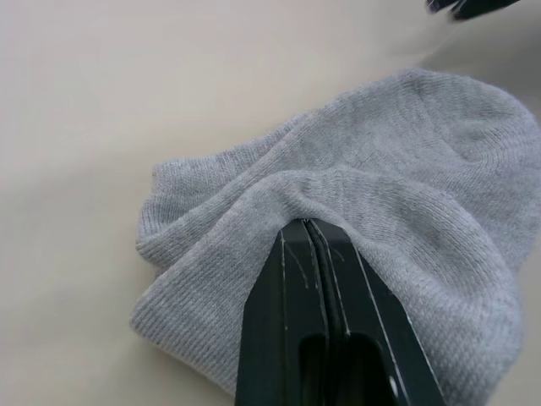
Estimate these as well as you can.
- From where this photo was taken, how far away is point (x=450, y=52)? Roughly is fine. Don't use digits.
- Sixteen centimetres.
- From where this photo was taken, how far away is point (x=230, y=233)? Roughly is fine. Don't use digits.
- Nine centimetres.
- From where this photo was taken, how far away is point (x=449, y=41)? Roughly is fine. Don't use digits.
- Seventeen centimetres.
- From where this photo was taken, how far away is point (x=391, y=253)? Roughly is fine. Don't use digits.
- Nine centimetres.
- From where this photo was taken, how far away is point (x=387, y=46)? Roughly is fine. Don't use digits.
- Seventeen centimetres.
- From where this photo was taken, how far away is point (x=330, y=289)? Roughly is fine. Don't use digits.
- Six centimetres.
